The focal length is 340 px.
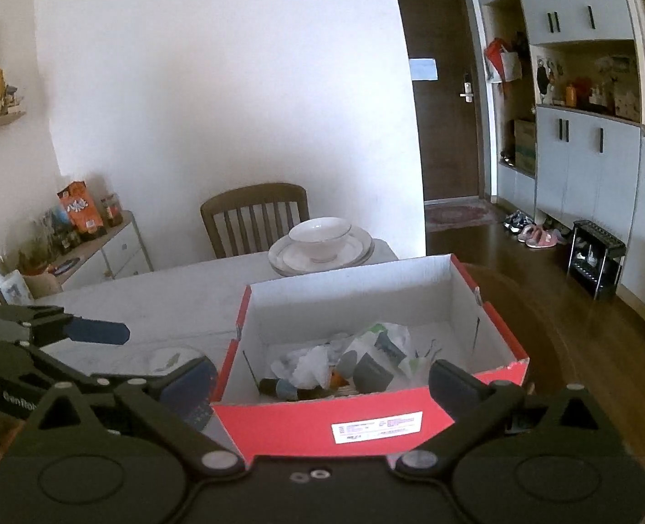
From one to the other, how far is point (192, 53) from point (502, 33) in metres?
2.612

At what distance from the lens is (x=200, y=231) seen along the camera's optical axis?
143.9 centimetres

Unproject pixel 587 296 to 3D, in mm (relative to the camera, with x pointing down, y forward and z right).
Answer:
(170, 1496, 1516)

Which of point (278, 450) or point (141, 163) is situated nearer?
point (278, 450)

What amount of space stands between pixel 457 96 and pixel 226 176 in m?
2.357

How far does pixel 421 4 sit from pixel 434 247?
216.7 centimetres

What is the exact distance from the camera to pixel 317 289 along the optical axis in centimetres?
44.7

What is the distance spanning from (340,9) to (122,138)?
104.2cm

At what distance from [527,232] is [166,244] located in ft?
7.685

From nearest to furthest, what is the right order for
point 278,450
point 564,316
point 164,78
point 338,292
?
point 278,450 → point 338,292 → point 164,78 → point 564,316

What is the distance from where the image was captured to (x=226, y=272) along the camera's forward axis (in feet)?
2.425

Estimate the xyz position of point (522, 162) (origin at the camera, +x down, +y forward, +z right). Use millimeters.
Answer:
(-817, 2294, 1592)

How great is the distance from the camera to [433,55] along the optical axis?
8.064ft

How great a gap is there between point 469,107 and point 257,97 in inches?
90.23

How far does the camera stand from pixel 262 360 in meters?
0.440

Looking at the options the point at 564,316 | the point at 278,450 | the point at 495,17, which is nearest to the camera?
the point at 278,450

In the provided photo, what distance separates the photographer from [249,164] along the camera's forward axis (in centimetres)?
132.3

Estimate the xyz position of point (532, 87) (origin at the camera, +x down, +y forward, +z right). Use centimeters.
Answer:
(-140.5, 203.8, 164.4)

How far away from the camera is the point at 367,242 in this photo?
64.3 cm

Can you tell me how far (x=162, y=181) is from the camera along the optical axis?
1.327 meters

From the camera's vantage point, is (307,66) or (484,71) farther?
(484,71)

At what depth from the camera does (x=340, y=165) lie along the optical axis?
1346 millimetres

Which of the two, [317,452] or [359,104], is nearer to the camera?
[317,452]
